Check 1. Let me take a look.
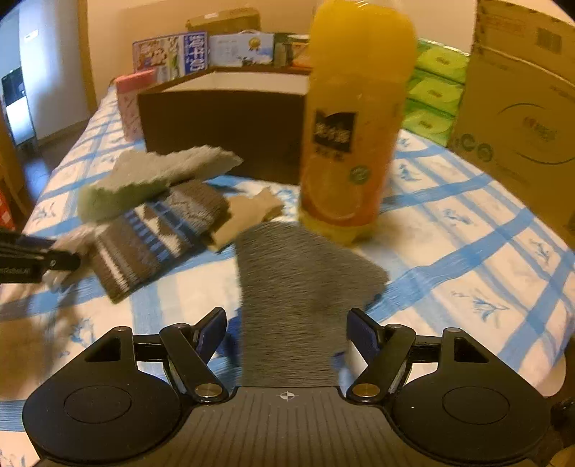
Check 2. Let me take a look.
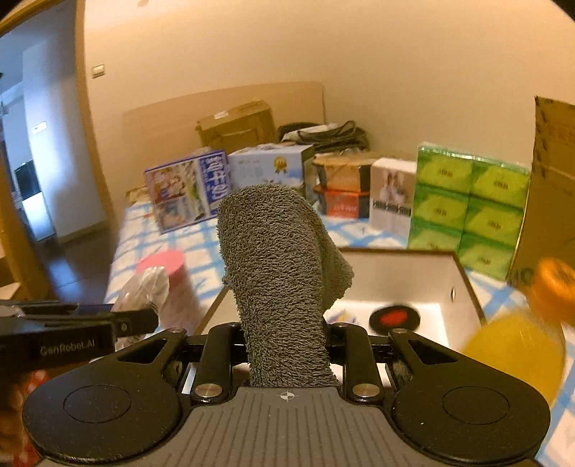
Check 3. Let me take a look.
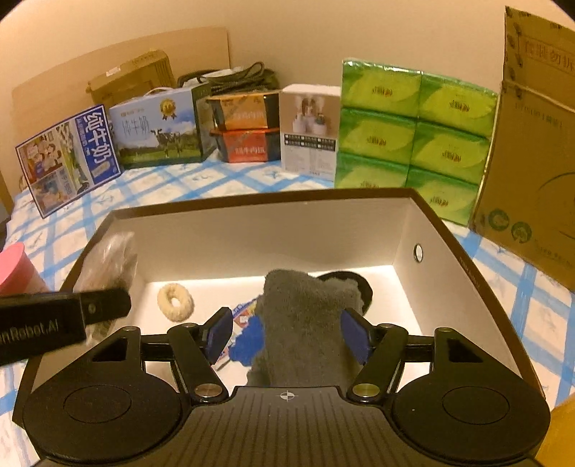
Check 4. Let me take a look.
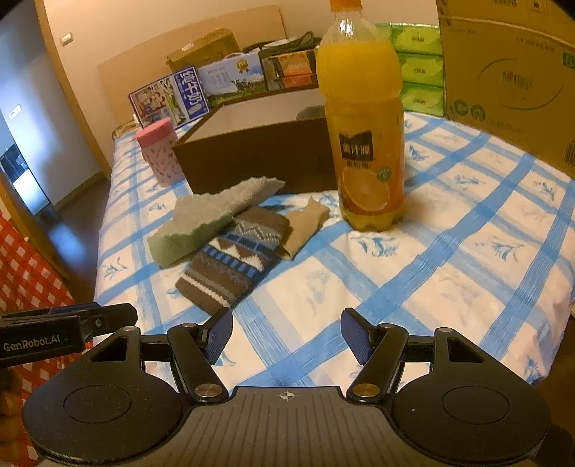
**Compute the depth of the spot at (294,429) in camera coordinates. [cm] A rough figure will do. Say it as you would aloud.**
five centimetres

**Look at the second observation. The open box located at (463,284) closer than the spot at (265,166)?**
yep

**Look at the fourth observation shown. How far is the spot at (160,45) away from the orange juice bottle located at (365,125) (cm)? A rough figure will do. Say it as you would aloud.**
one hundred seventy-five centimetres

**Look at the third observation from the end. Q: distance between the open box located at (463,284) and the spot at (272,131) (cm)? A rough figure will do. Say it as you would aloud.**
one hundred thirty-nine centimetres

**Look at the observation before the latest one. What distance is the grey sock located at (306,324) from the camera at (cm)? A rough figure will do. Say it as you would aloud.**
twenty centimetres

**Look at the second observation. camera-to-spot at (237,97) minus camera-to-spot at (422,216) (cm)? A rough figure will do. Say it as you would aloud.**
eighty-nine centimetres

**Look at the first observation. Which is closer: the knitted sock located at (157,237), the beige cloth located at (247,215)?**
the knitted sock

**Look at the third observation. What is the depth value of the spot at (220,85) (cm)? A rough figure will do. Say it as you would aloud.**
one hundred five centimetres

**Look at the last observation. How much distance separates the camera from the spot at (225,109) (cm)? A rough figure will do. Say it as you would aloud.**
fifty-four centimetres

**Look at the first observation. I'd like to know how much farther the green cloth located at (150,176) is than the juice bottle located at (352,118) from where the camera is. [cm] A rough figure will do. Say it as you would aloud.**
seven centimetres

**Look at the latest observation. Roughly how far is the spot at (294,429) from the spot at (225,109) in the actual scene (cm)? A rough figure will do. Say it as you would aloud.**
sixty-three centimetres

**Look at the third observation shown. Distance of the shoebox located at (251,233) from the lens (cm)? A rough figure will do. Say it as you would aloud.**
twenty-nine centimetres

